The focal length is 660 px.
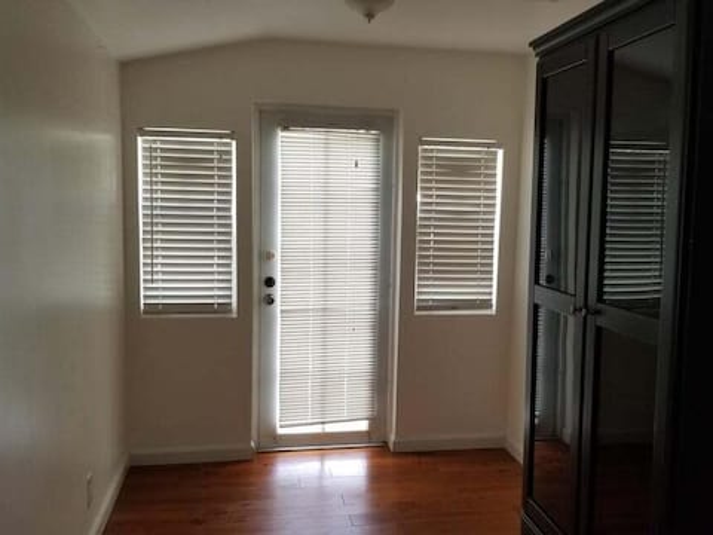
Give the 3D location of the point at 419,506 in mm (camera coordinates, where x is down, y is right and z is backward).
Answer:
(1184, 315, -3255)

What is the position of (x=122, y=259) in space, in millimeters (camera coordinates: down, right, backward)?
(-43, -1241, -3577)

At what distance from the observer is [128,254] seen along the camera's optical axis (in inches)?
142

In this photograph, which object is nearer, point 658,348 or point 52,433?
point 658,348

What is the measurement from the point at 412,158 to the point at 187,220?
1.30m

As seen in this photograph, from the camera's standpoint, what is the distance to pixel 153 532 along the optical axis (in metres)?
3.00

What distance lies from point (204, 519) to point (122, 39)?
7.35 ft

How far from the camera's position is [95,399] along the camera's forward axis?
2.93 meters

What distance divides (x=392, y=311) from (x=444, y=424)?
0.76 m

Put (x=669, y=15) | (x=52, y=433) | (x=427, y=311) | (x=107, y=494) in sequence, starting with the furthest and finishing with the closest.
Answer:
1. (x=427, y=311)
2. (x=107, y=494)
3. (x=52, y=433)
4. (x=669, y=15)

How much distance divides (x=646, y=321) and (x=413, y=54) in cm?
252

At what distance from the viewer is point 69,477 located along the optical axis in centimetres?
242

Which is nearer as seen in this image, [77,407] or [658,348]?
[658,348]

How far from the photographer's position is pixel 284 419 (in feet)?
13.0

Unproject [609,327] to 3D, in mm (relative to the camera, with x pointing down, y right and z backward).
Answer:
(172, 724, -1844)

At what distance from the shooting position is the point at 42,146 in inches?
82.3

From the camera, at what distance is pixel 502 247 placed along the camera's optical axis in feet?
12.7

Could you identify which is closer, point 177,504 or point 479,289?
point 177,504

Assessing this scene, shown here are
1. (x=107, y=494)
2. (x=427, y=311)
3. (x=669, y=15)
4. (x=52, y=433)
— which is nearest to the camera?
(x=669, y=15)

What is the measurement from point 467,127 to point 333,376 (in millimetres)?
1676

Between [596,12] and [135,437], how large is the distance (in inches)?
124

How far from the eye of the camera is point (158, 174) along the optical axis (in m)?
3.61

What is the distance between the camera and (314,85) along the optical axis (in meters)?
3.66
